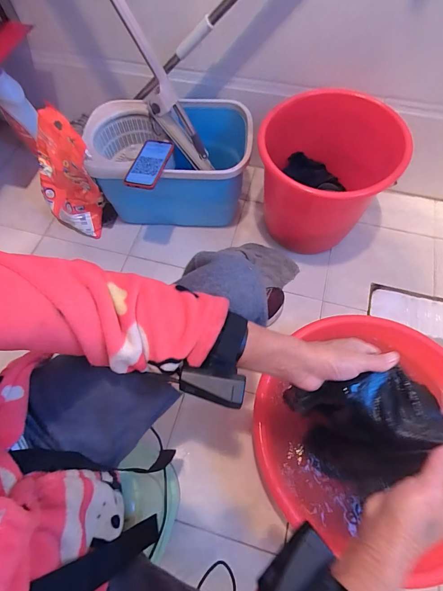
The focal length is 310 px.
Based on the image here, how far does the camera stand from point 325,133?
0.916 metres

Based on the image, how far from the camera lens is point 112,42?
2.884ft

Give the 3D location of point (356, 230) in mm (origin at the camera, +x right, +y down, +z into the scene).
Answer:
(449, -216, 1043)

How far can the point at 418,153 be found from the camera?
3.205 ft

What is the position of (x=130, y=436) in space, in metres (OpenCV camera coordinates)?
(-0.133, 0.206, 0.459)

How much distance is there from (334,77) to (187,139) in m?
0.434

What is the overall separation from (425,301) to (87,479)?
98.0 cm

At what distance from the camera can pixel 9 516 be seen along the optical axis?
223 millimetres

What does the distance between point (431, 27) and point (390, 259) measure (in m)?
0.572

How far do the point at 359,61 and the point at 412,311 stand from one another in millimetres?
700

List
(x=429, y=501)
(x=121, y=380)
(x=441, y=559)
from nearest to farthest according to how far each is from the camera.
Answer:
1. (x=429, y=501)
2. (x=121, y=380)
3. (x=441, y=559)

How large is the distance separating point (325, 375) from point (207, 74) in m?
0.983

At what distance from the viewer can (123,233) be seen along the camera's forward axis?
1106 millimetres

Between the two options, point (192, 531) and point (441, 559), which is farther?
point (192, 531)

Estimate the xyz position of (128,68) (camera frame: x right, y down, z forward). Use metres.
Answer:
(-0.290, -0.705, 0.975)

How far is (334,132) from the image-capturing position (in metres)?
0.902

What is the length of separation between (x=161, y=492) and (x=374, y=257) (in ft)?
2.893

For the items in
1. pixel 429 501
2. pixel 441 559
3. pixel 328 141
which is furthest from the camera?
pixel 328 141

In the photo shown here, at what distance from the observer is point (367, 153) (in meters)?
0.895

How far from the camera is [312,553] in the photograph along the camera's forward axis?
0.267 metres

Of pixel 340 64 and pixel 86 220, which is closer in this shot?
pixel 340 64

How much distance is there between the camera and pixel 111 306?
0.295m
